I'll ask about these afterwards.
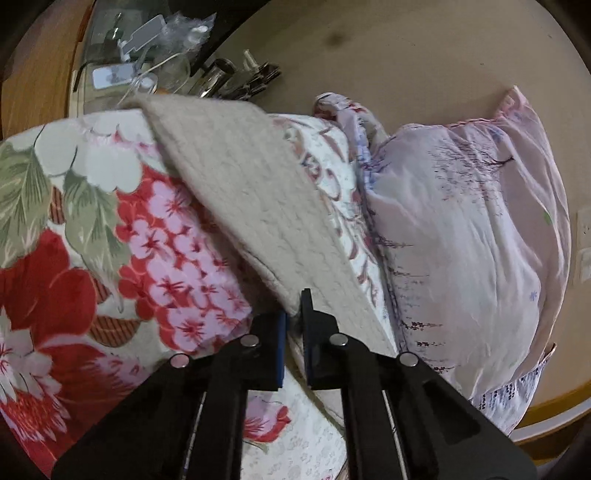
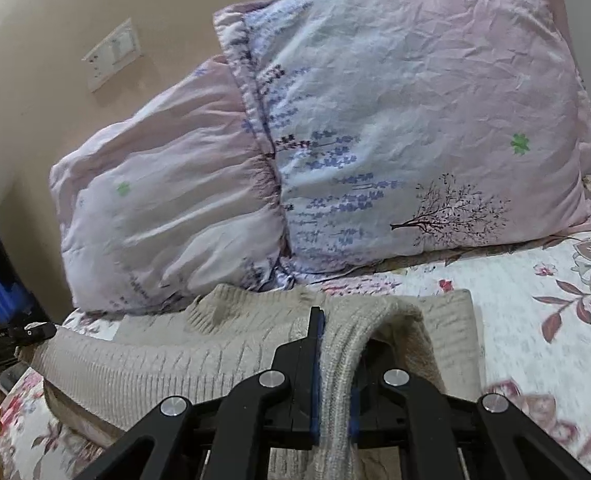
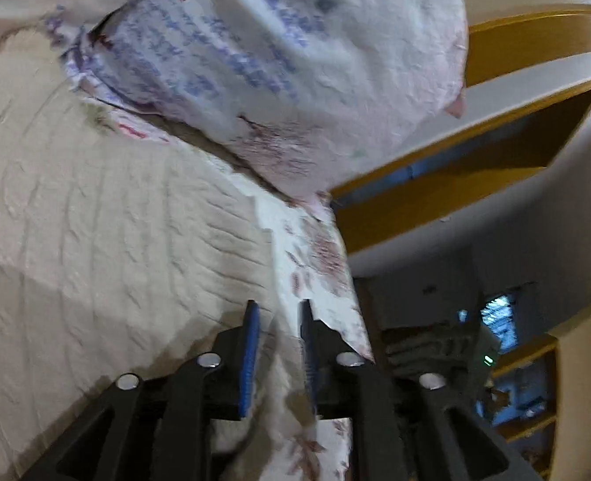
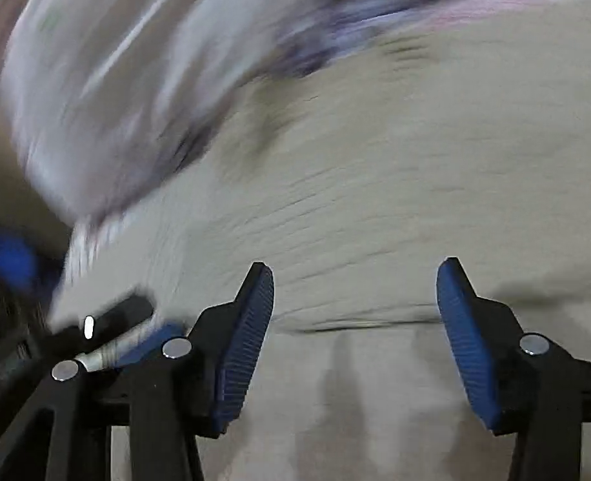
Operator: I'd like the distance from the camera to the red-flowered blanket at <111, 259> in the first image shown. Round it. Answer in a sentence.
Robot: Measured from the camera, the red-flowered blanket at <111, 259> in the first image shown is 6cm away.
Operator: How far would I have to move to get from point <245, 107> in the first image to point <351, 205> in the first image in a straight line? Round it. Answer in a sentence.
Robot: distance from point <245, 107> in the first image to point <351, 205> in the first image is roughly 15cm
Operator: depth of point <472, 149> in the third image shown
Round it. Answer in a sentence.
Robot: From where the picture was taken, point <472, 149> in the third image shown is about 139cm away.
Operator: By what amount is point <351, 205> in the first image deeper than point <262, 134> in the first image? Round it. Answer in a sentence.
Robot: Along the optical axis, point <351, 205> in the first image is offset behind point <262, 134> in the first image by 9cm.
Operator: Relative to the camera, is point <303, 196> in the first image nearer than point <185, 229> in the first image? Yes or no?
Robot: no
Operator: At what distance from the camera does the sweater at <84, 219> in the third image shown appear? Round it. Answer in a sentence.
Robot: The camera is separated from the sweater at <84, 219> in the third image shown by 11cm.
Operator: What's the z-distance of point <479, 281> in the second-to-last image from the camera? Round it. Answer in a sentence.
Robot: The z-distance from the camera to point <479, 281> in the second-to-last image is 321cm.
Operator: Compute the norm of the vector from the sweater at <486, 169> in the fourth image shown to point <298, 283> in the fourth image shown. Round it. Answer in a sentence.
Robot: A straight line from the sweater at <486, 169> in the fourth image shown to point <298, 283> in the fourth image shown would be 12cm long.
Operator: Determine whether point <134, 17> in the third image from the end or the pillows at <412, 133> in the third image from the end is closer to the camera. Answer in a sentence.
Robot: Looking at point <134, 17> in the third image from the end and the pillows at <412, 133> in the third image from the end, what sits nearer the lens is the pillows at <412, 133> in the third image from the end.
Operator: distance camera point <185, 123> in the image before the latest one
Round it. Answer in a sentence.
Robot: The camera depth at point <185, 123> in the image before the latest one is 22cm.
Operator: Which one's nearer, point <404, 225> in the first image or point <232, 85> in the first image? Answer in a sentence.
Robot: Comparing how far point <404, 225> in the first image and point <232, 85> in the first image are from the camera, the nearer is point <404, 225> in the first image.
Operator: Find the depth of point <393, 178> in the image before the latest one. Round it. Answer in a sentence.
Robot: The camera sees point <393, 178> in the image before the latest one at a depth of 154cm.
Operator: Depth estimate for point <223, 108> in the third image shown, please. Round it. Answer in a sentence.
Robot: The distance between the camera and point <223, 108> in the third image shown comes out to 22cm.
